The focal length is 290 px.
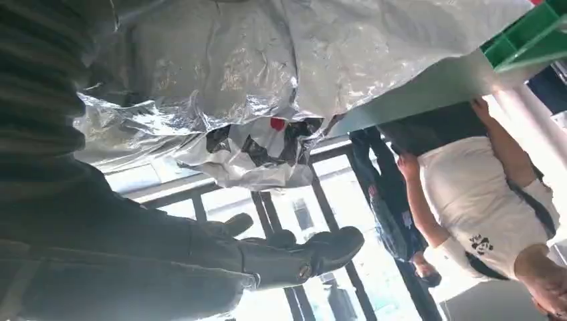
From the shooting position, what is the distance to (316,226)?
1.750m

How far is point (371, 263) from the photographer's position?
169.7 centimetres

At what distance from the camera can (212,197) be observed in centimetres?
172.4
